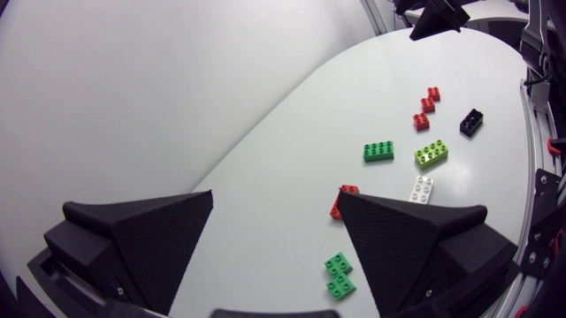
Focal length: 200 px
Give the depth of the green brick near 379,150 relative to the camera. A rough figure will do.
About 0.35 m.

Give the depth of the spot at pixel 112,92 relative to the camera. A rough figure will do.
About 0.50 m.

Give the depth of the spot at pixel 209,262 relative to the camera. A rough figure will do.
About 0.40 m.

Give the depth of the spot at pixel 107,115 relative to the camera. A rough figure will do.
About 0.51 m.

